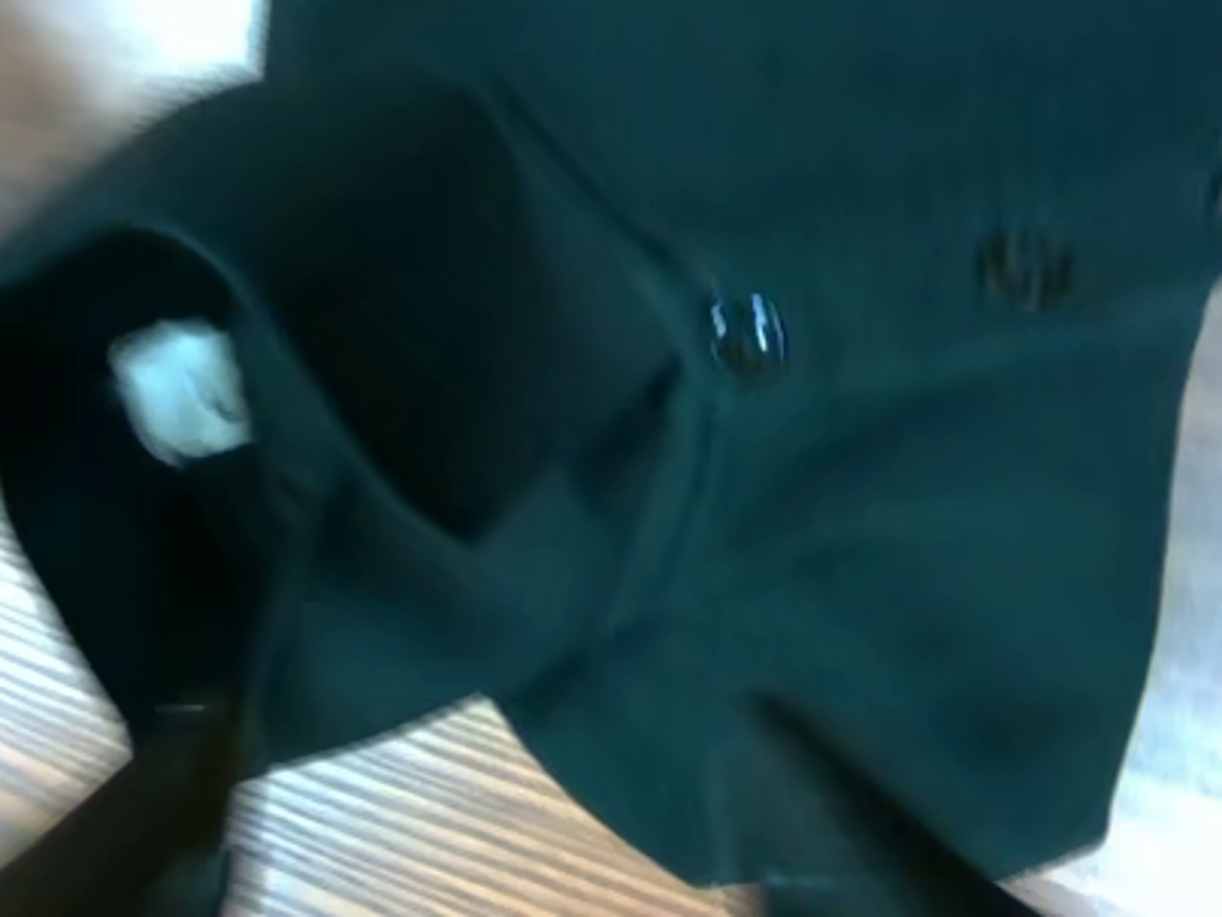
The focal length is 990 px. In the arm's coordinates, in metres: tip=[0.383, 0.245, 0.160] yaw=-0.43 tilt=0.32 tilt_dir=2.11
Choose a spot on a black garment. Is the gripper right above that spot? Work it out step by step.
Black garment: at (703, 225)
Going straight down, the gripper lands at: (664, 388)
Error right in the picture ≈ 0.007 m
Error up in the picture ≈ 0.035 m
Picture right, in the arm's axes = (cos(yaw), sin(yaw)) = (cos(-0.43), sin(-0.43)) = (0.909, -0.417)
Picture up, in the arm's axes = (-sin(yaw), cos(yaw)) = (0.417, 0.909)
Move = error right × picture right + error up × picture up = 0.007 × (0.909, -0.417) + 0.035 × (0.417, 0.909) = (0.021, 0.029) m
Target = tip + move = (0.383, 0.245) + (0.021, 0.029) = (0.404, 0.274) m
Length of the move = √(0.021² + 0.029²) = 0.036 m
Lined up (within 0.02 m)? 0.036 ≥ 0.02, so no
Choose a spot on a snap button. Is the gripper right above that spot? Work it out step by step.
Snap button: at (748, 328)
Going straight down, the gripper lands at: (664, 388)
Error right in the picture ≈ 0.017 m
Error up in the picture ≈ 0.015 m
Picture right, in the arm's axes = (cos(yaw), sin(yaw)) = (cos(-0.43), sin(-0.43)) = (0.909, -0.417)
Picture up, in the arm's axes = (-sin(yaw), cos(yaw)) = (0.417, 0.909)
Move = error right × picture right + error up × picture up = 0.017 × (0.909, -0.417) + 0.015 × (0.417, 0.909) = (0.022, 0.007) m
Target = tip + move = (0.383, 0.245) + (0.022, 0.007) = (0.405, 0.252) m
Length of the move = √(0.022² + 0.007²) = 0.023 m
Lined up (within 0.02 m)? 0.023 ≥ 0.02, so no
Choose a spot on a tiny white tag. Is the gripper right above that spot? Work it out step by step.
Tiny white tag: at (176, 373)
Going straight down, the gripper lands at: (664, 388)
Error right in the picture ≈ -0.132 m
Error up in the picture ≈ -0.010 m
Picture right, in the arm's axes = (cos(yaw), sin(yaw)) = (cos(-0.43), sin(-0.43)) = (0.909, -0.417)
Picture up, in the arm's axes = (-sin(yaw), cos(yaw)) = (0.417, 0.909)
Move = error right × picture right + error up × picture up = -0.132 × (0.909, -0.417) + (-0.010) × (0.417, 0.909) = (-0.124, 0.046) m
Target = tip + move = (0.383, 0.245) + (-0.124, 0.046) = (0.259, 0.291) m
Length of the move = √((-0.124)² + 0.046²) = 0.132 m
Lined up (within 0.02 m)? 0.132 ≥ 0.02, so no
